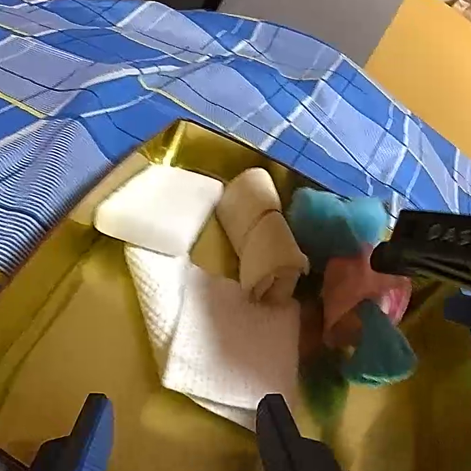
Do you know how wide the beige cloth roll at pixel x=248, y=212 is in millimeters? 38 millimetres.
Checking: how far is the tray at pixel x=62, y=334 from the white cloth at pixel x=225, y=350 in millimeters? 85 millimetres.
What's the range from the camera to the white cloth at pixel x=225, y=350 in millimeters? 216 millimetres.
